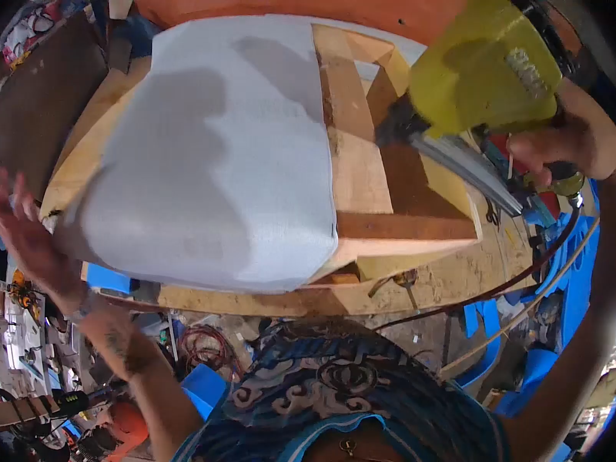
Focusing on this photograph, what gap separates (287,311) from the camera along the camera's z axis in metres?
0.545

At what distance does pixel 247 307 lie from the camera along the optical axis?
534 mm

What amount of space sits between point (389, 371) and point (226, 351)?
1.251 m

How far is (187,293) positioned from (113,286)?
233 mm

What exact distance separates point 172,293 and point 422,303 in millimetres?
675

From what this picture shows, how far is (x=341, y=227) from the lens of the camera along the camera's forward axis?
17.9cm

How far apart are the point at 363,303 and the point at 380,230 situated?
1.432 feet

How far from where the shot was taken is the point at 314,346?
12.49 inches

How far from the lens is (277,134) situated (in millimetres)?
179

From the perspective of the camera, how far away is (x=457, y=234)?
19.8 cm

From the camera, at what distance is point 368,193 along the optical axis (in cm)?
19.2

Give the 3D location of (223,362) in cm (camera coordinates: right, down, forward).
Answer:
(-49.5, 78.7, 119.2)

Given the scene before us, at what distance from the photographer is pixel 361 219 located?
0.183 meters

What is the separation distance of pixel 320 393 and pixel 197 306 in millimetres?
429

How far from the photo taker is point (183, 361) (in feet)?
3.772

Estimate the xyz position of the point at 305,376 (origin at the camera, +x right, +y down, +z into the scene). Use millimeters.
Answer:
(-1, 167, 235)

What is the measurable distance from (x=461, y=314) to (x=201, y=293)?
174.8cm

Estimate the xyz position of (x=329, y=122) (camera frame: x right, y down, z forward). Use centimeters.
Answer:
(2.1, -10.5, 21.2)
